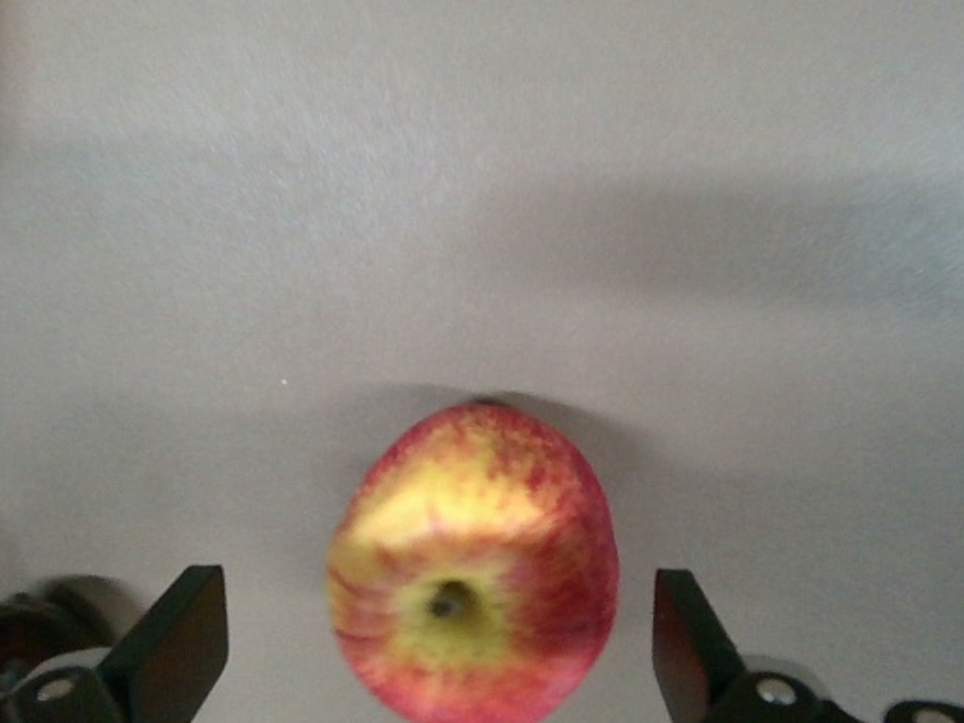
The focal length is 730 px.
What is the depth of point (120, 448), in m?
0.230
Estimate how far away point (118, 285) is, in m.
0.220
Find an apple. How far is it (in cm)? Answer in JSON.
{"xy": [472, 570], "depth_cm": 15.4}
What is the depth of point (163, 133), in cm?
21.0
